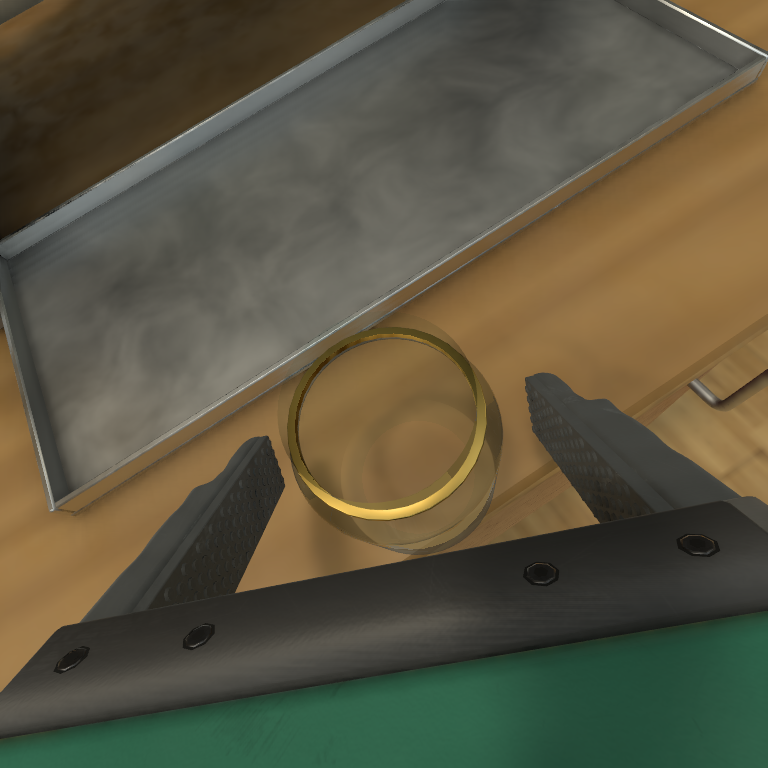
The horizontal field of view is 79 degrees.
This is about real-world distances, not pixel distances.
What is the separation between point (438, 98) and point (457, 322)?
180 millimetres

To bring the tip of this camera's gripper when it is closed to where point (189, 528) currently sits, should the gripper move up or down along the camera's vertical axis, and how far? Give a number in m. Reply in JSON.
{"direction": "down", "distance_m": 0.019}

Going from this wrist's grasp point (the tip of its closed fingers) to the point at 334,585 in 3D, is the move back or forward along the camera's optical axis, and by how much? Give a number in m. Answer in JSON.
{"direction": "back", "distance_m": 0.113}

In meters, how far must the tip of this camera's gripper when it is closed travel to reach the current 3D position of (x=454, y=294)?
0.115

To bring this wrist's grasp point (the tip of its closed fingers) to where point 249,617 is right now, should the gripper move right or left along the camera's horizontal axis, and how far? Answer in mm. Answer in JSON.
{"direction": "left", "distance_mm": 27}

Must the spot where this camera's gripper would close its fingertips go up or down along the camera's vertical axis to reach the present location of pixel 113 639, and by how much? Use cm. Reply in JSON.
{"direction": "down", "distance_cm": 2.0}

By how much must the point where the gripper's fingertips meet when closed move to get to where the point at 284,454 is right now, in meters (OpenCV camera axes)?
(-0.060, 0.018, 0.064)

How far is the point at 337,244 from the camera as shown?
29.2 cm

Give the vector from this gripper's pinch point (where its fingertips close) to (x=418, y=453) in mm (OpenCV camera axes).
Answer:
(11, 16, 51)

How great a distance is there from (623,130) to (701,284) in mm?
115

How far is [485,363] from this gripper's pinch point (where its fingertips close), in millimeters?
85

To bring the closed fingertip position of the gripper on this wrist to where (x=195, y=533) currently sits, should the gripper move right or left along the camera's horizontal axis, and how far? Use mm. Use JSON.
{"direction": "left", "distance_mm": 56}

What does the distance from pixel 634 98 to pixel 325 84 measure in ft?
0.717

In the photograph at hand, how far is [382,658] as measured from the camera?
0.185 feet

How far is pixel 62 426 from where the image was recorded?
27.7 centimetres

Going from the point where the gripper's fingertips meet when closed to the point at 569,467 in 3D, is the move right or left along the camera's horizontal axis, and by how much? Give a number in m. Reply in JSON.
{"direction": "right", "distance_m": 0.049}

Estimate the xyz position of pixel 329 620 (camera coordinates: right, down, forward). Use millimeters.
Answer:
(-8, 33, 65)

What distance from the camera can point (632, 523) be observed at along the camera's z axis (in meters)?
0.068

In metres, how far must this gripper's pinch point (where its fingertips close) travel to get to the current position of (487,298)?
0.116

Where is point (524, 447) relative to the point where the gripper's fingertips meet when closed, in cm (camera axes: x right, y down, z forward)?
(6.3, 1.1, 4.2)
